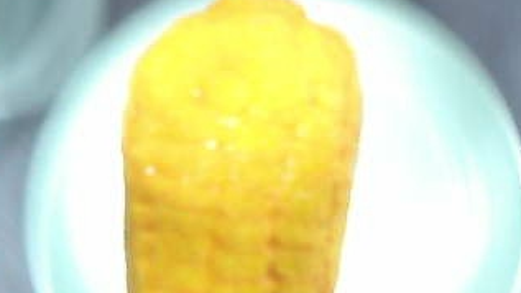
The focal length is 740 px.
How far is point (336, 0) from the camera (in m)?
0.296
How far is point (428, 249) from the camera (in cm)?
31.7
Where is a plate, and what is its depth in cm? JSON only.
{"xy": [439, 221], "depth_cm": 31.5}
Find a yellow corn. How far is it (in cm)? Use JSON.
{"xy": [242, 119], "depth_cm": 9.2}
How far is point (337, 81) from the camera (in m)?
0.097
